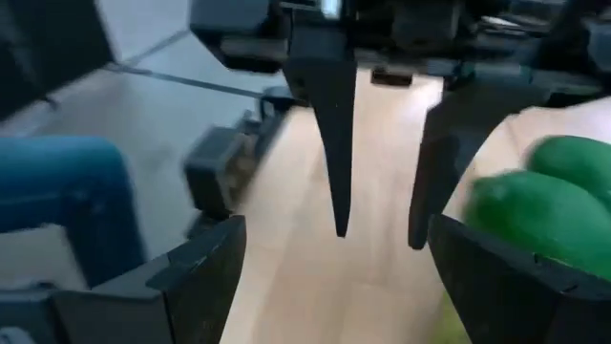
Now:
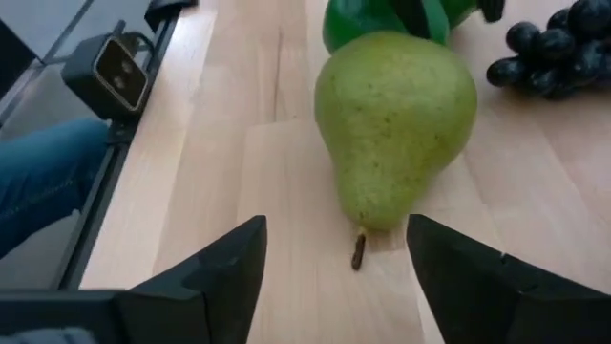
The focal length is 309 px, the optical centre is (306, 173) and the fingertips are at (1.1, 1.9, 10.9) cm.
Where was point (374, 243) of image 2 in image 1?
out of view
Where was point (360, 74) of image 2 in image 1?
out of view
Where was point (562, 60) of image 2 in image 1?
out of view
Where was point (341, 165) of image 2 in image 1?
out of view
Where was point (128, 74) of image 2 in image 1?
[242, 172]
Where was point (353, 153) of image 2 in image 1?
out of view
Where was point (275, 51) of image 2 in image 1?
[389, 196]
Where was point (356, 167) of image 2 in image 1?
out of view
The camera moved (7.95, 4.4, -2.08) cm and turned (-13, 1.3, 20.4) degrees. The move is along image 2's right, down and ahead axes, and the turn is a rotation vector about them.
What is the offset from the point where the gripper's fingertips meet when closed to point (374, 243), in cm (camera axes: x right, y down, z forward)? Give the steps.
Same point in image 1: out of view, so can't triangulate
Estimated depth ≈ 16.2 cm
Right of the camera = (x − centre x) × depth ÷ focal length = (374 − 306) × 16.2 ÷ 309 = 3.6 cm
Down from the camera = (y − centre y) × depth ÷ focal length = (243 − 173) × 16.2 ÷ 309 = 3.7 cm
Offset = (right, down, depth) − fingertips = (3.6, 3.7, 16.2) − (1.1, 1.9, 10.9) = (2.5, 1.8, 5.3) cm
If I closed now, would that point be between the fingertips? no
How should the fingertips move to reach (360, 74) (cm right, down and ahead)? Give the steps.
Same point in image 1: out of view, so can't triangulate
Estimated depth ≈ 13.7 cm
Right of the camera = (x − centre x) × depth ÷ focal length = (360 − 306) × 13.7 ÷ 309 = 2.4 cm
Down from the camera = (y − centre y) × depth ÷ focal length = (74 − 173) × 13.7 ÷ 309 = -4.4 cm
Offset = (right, down, depth) − fingertips = (2.4, -4.4, 13.7) − (1.1, 1.9, 10.9) = (1.3, -6.3, 2.8) cm
If I closed now, would that point be between the fingertips? no
